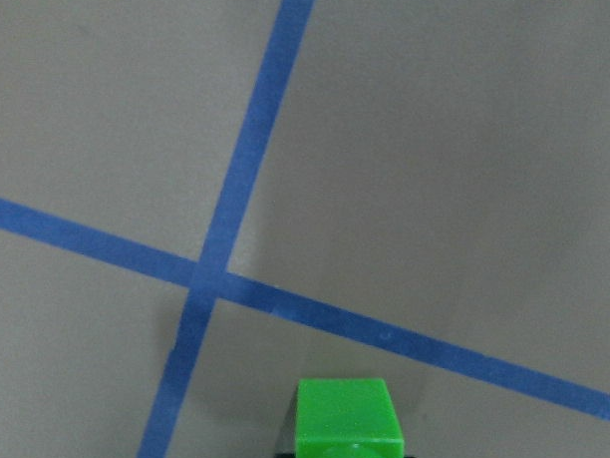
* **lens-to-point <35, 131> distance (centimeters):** 15.1
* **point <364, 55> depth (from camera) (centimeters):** 15.3
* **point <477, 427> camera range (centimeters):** 17.5
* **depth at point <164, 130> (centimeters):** 15.3
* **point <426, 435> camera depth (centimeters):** 17.4
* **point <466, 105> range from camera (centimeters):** 15.8
